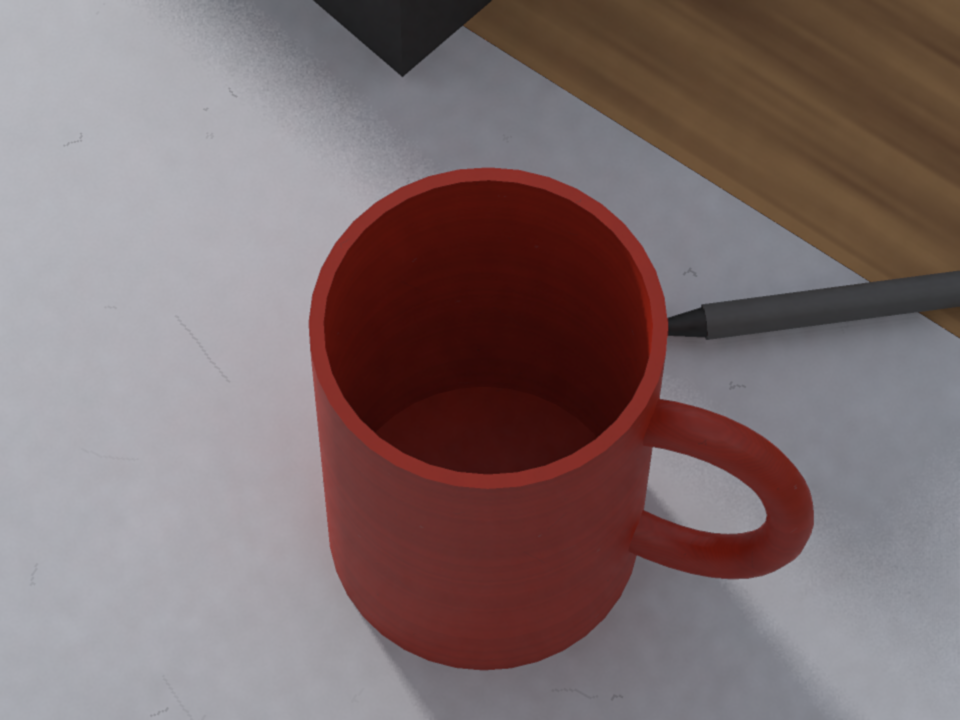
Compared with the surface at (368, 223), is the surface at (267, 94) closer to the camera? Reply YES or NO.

NO

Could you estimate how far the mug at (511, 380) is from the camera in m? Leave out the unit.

0.694

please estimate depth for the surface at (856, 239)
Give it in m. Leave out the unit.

0.720

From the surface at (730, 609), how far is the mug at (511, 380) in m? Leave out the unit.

0.073

